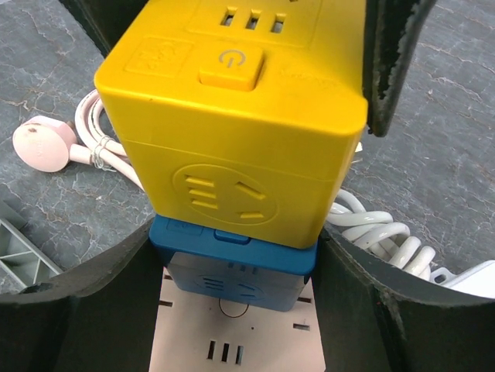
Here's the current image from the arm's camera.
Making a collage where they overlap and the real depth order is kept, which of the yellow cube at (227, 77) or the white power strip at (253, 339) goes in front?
The yellow cube.
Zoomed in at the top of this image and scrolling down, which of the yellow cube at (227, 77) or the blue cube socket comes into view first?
The yellow cube.
